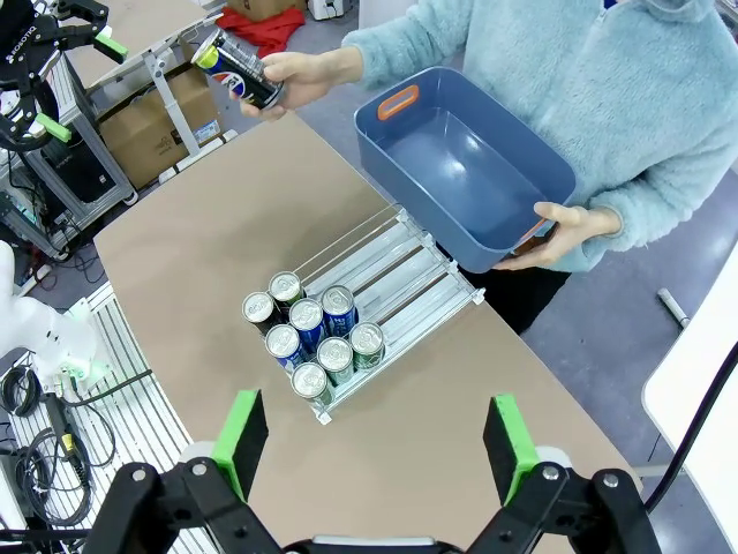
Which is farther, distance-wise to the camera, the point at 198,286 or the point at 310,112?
the point at 310,112

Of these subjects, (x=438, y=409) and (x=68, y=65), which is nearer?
(x=438, y=409)

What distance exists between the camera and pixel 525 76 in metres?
0.526

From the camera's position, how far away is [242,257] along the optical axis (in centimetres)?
82.1

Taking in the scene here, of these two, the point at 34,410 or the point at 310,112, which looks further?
the point at 310,112

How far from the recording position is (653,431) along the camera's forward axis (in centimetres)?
151.4

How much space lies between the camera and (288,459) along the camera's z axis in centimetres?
66.7

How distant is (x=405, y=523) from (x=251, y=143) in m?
0.885

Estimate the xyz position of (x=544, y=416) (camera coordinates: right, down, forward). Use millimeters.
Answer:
(325, 237, 686)

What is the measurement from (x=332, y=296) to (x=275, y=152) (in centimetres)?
47.2

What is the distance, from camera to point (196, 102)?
5.850 feet

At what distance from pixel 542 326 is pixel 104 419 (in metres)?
1.661

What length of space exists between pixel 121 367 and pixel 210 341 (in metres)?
0.325

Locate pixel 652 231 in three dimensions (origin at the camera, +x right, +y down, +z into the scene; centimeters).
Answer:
(43.3, -8.3, 52.3)

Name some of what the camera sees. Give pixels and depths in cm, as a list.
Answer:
- held can [241,72]: 42.7 cm
- bin [460,162]: 61.3 cm
- dispenser [403,271]: 79.7 cm

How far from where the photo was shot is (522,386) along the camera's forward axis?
2.329ft

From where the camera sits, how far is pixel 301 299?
63.2 cm

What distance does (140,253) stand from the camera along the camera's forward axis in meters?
0.829
